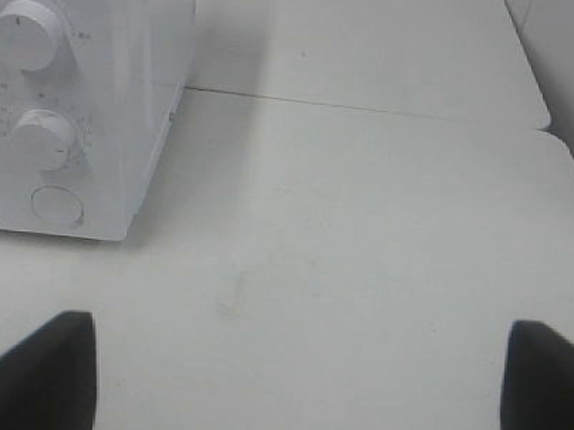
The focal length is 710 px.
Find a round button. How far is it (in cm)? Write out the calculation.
Pixel: (57, 206)
Edge pixels: (31, 205), (81, 205)
Size in the image = 81 - 31 = 50 px
Actual size ≈ 3.5 cm
Depth = focal length × actual size / size in the image = 710 × 3.5 / 50 = 49.7 cm
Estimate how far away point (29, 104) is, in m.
0.445
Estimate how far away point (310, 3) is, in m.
0.876
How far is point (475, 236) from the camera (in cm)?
57.7
